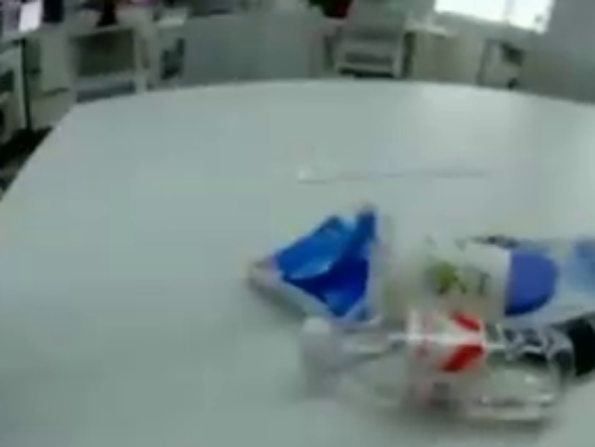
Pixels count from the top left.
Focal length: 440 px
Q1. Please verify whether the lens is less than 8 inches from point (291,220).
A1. No.

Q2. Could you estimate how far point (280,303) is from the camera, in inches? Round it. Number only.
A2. 14

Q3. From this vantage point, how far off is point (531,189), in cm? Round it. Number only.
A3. 58

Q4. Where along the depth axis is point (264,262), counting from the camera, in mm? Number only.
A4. 388

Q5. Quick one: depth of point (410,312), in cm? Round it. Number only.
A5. 27

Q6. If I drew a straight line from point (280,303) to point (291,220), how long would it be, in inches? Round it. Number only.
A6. 5

